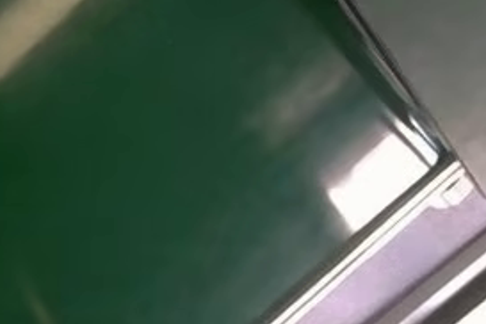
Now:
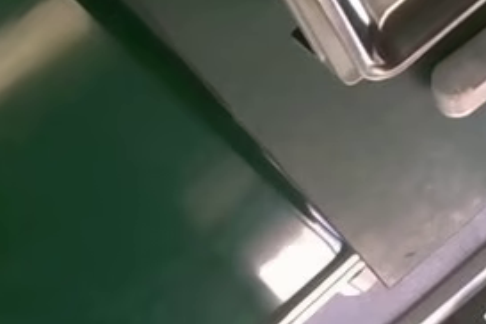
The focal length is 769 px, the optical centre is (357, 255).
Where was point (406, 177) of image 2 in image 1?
out of view
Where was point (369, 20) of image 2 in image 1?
out of view
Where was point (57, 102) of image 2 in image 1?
out of view
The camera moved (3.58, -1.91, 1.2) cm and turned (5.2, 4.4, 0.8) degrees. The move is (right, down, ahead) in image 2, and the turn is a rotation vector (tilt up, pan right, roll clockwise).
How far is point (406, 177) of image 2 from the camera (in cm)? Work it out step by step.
In image 1: out of view, so can't triangulate
Estimated depth: about 58.6 cm
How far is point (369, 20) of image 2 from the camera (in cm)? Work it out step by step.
In image 1: out of view, so can't triangulate
Estimated depth: about 32.1 cm
